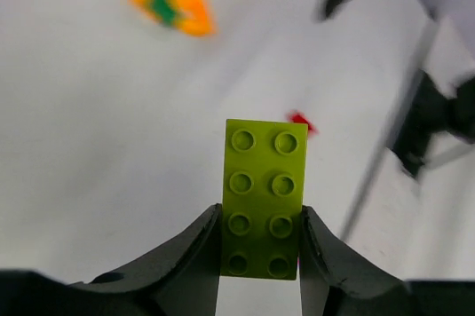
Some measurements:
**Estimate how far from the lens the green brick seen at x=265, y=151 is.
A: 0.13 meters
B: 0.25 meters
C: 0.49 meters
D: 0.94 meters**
A: 0.13 meters

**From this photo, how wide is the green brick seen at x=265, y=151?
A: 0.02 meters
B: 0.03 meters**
B: 0.03 meters

